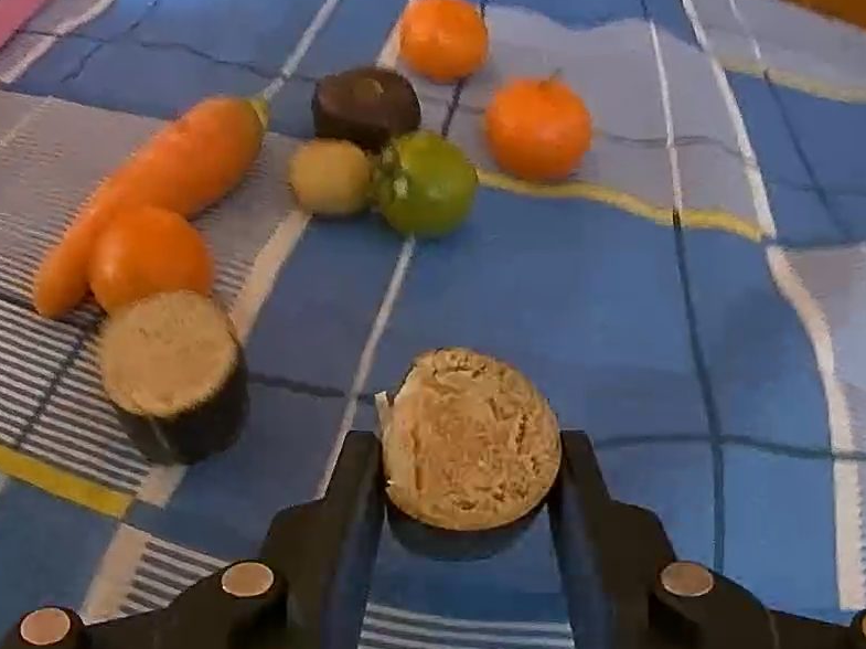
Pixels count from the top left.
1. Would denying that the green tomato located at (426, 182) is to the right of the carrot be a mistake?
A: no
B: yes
B
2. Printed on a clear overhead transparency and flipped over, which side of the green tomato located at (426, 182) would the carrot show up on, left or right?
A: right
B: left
A
